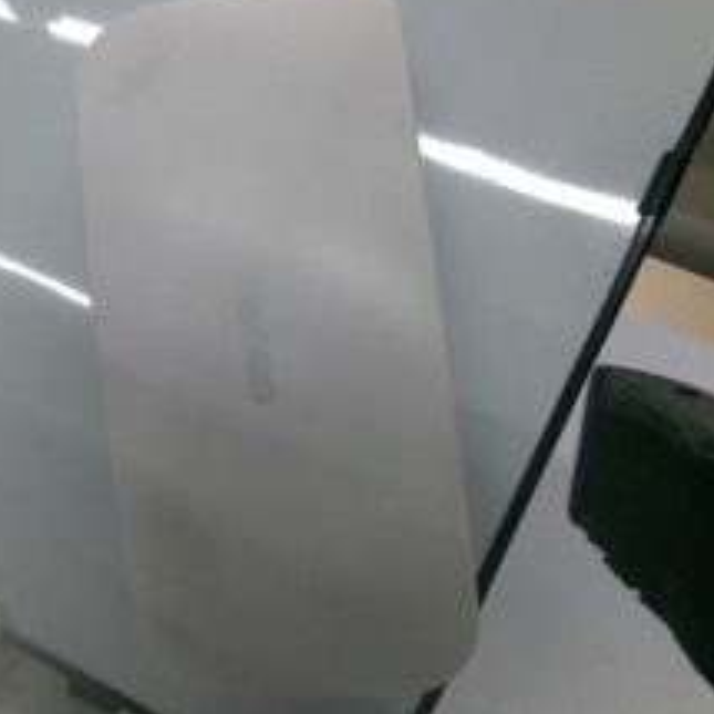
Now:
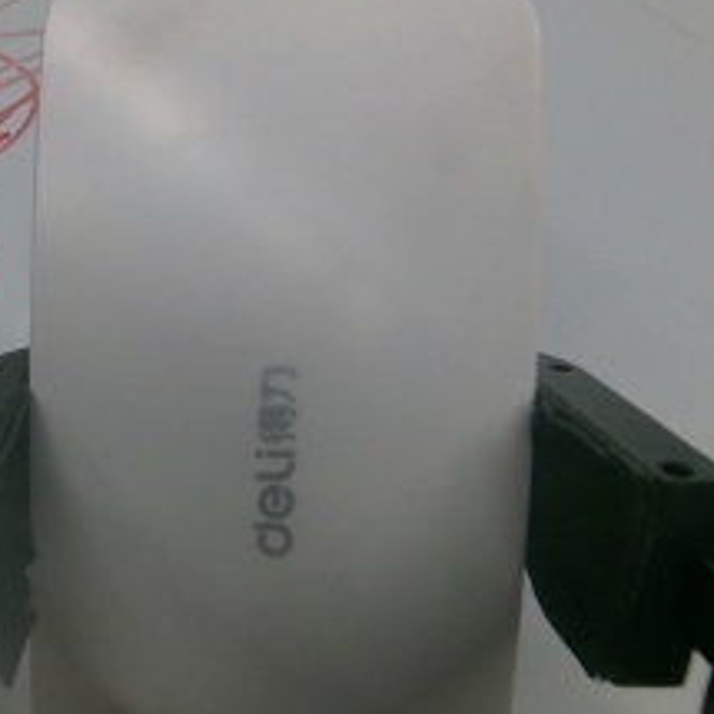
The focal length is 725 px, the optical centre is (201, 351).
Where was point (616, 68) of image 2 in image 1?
out of view
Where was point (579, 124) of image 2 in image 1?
out of view
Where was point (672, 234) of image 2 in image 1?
out of view
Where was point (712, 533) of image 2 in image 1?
on the gripper
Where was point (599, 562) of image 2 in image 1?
on the gripper
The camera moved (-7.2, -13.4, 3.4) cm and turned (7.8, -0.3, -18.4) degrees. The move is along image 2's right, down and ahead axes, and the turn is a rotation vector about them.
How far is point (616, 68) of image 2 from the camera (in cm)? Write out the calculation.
Match in image 1: out of view, so can't triangulate
Estimated depth ≈ 16.0 cm
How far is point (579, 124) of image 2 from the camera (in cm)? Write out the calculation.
Match in image 1: out of view, so can't triangulate
Estimated depth ≈ 15.9 cm
